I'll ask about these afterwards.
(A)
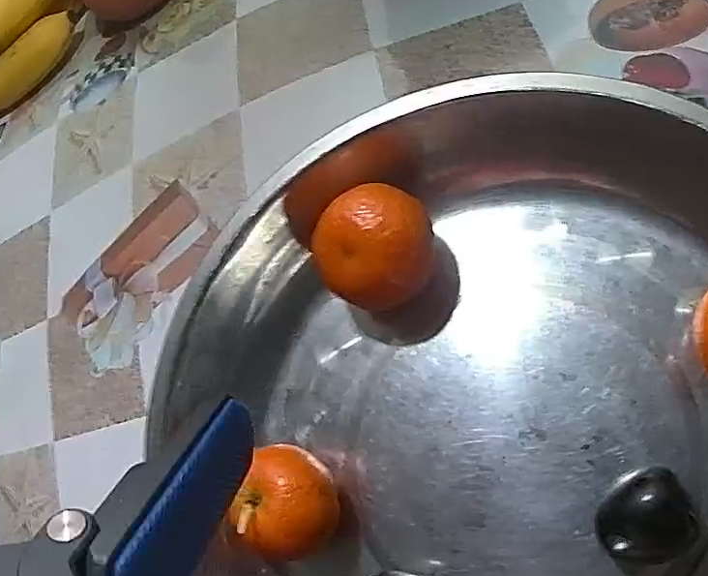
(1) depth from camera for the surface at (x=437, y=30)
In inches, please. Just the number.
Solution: 9.3
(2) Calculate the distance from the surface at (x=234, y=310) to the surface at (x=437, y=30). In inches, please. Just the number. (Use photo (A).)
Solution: 5.7
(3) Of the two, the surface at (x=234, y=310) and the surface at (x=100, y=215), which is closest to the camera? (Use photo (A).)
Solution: surface at (x=234, y=310)
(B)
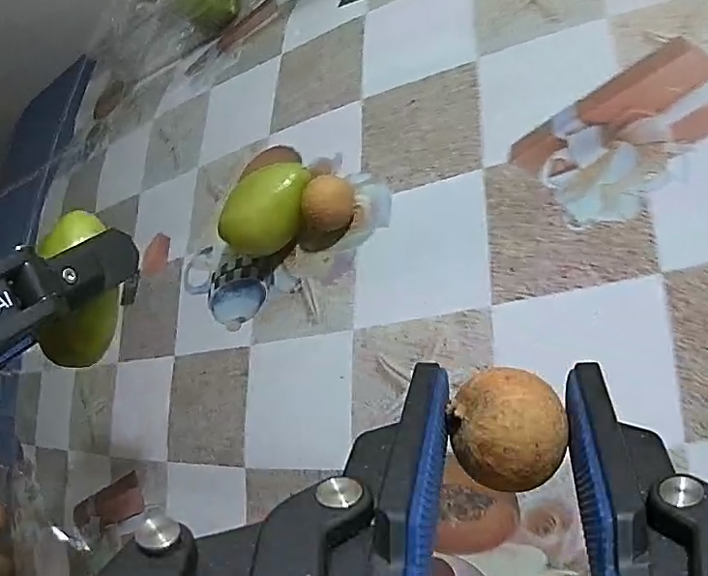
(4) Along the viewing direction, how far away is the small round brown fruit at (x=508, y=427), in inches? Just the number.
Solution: 4.3
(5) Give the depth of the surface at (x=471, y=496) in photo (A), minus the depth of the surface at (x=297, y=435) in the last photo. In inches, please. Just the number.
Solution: -3.7
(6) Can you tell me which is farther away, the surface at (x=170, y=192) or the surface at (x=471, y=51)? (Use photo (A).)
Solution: surface at (x=170, y=192)
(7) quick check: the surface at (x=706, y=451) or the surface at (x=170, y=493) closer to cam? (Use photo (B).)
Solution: surface at (x=706, y=451)
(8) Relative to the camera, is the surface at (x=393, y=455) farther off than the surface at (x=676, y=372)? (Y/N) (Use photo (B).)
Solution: N
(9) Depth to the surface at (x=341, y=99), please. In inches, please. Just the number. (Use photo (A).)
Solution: 9.6
